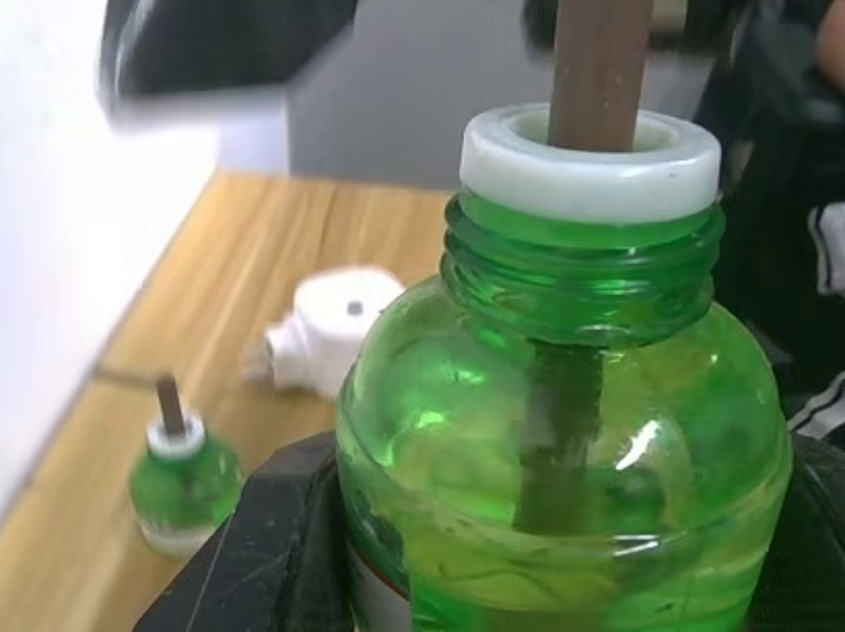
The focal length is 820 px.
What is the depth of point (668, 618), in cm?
7.2
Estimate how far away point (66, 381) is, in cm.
39.4
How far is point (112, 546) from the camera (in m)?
0.349
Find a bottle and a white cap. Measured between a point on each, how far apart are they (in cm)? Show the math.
Bottle: at (565, 453), depth ≈ 6.6 cm
White cap: at (662, 182), depth ≈ 6.1 cm
Difference in the image plane ≈ 2.2 cm
Depth difference = 6.6 - 6.1 = 0.5 cm
Straight-line distance = √(difference in the image plane² + depth difference²) = √(2.2² + 0.5²) = 2.3 cm
